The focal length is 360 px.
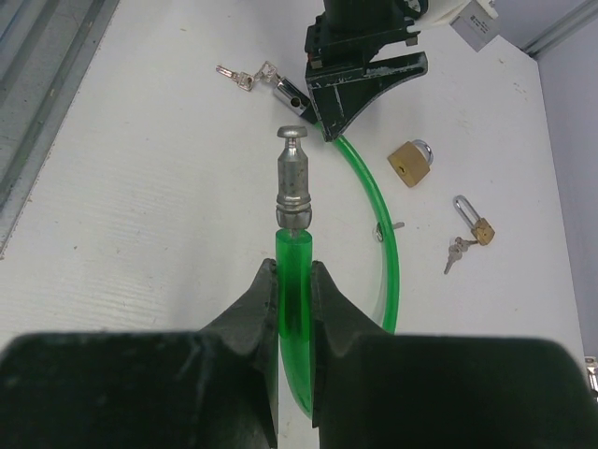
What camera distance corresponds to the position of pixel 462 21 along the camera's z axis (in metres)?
0.289

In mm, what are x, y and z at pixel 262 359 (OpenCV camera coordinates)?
(-7, 24, 66)

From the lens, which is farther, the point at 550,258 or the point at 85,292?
the point at 550,258

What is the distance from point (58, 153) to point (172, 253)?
0.386ft

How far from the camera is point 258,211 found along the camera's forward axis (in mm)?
350

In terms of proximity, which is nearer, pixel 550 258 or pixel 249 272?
pixel 249 272

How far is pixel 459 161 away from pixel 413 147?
106mm

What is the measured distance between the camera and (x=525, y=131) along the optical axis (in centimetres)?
63.3

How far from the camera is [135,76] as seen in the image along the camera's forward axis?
33.2 cm

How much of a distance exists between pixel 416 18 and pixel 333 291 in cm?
27.5

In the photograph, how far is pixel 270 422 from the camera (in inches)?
3.30

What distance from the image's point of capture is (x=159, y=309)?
11.24 inches

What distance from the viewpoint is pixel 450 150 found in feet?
1.697

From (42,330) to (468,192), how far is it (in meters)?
0.503

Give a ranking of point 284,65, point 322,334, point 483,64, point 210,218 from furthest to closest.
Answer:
point 483,64 → point 284,65 → point 210,218 → point 322,334

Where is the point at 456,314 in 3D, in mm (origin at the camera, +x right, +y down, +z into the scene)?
(185, 104, 429)

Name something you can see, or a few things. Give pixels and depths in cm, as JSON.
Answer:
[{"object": "keys", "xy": [238, 78], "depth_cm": 38.2}]

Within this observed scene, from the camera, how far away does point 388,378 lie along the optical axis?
1.42 inches
